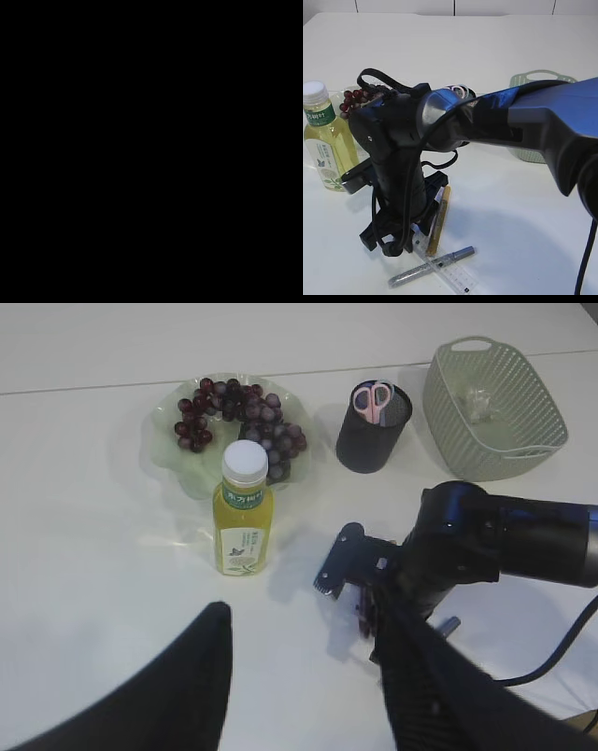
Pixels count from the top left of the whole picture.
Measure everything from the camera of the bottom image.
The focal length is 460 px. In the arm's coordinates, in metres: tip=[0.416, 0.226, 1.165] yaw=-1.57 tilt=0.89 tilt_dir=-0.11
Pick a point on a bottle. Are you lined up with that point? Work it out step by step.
Bottle: pixel (244, 514)
Spot straight below the gripper: (245, 739)
Gap right in the image ≈ -0.019 m
Gap up in the image ≈ 0.183 m
Image right, in the arm's axes = (cos(yaw), sin(yaw)) = (cos(-1.57), sin(-1.57)) = (0.001, -1.000)
Image up, in the arm's axes = (-sin(yaw), cos(yaw)) = (1.000, 0.001)
Move = gap right × image right + gap up × image up = -0.019 × (0.001, -1.000) + 0.183 × (1.000, 0.001) = (0.183, 0.019) m
Target = tip + move = (0.416, 0.226) + (0.183, 0.019) = (0.599, 0.245) m
Length of the move = √(0.183² + 0.019²) = 0.184 m
Lined up (within 0.02 m)? 0.184 ≥ 0.02, so no
